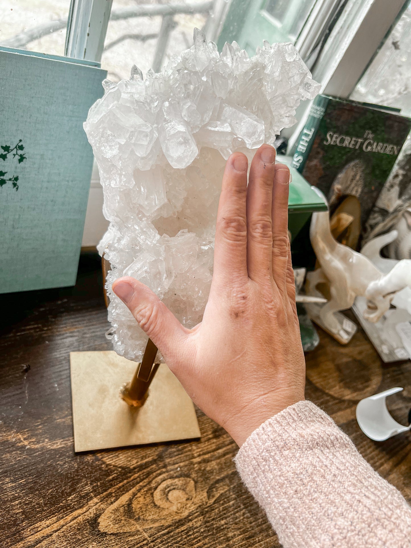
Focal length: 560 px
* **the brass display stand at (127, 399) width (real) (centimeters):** 9.2
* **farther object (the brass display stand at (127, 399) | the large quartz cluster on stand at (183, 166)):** brass display stand
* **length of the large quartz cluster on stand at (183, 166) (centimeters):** 19.3
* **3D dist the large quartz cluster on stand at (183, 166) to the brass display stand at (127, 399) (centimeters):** 21.4
